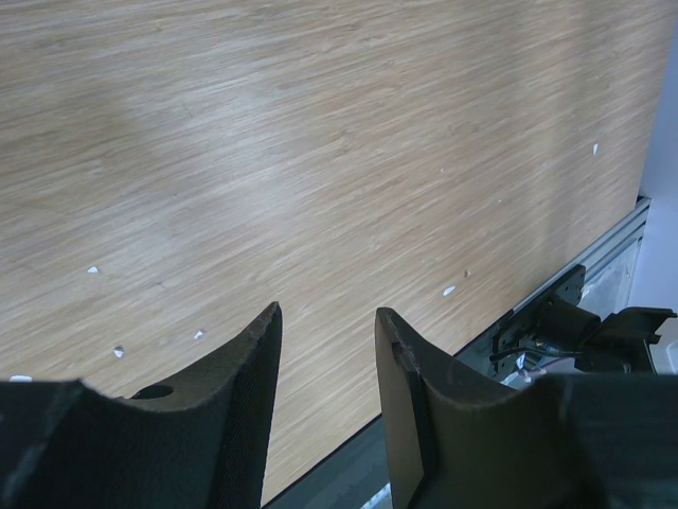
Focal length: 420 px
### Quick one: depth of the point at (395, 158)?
Looks like 31.7 cm.

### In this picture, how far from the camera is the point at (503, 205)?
About 42.6 cm from the camera.

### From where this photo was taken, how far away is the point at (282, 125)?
Estimated at 25.3 cm.

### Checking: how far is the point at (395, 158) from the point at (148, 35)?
Approximately 18.2 cm.

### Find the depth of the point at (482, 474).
5.1 cm, roughly.

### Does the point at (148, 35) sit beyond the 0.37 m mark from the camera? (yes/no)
No

